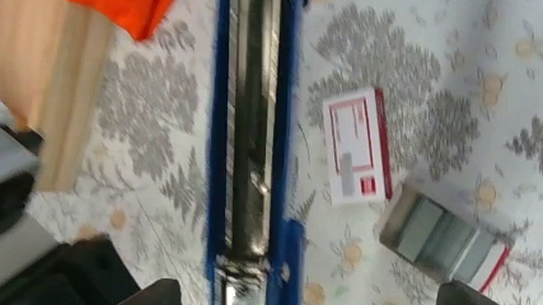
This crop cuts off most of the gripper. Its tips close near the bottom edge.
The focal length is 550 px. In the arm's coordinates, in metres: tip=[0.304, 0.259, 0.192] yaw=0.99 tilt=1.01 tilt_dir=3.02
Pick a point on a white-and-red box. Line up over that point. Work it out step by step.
White-and-red box: pixel (352, 112)
Going straight down, the gripper lands at: (504, 252)
Gap right in the picture ≈ -0.090 m
Gap up in the picture ≈ 0.083 m
Picture right, in the arm's axes = (cos(yaw), sin(yaw)) = (cos(0.99), sin(0.99)) = (0.549, 0.836)
Picture up, in the arm's axes = (-sin(yaw), cos(yaw)) = (-0.836, 0.549)
Move = gap right × picture right + gap up × picture up = -0.090 × (0.549, 0.836) + 0.083 × (-0.836, 0.549) = (-0.119, -0.030) m
Target = tip + move = (0.304, 0.259) + (-0.119, -0.030) = (0.185, 0.229) m
Length of the move = √((-0.119)² + (-0.030)²) = 0.123 m
Lined up already (within 0.02 m)? 0.123 ≥ 0.02, so no
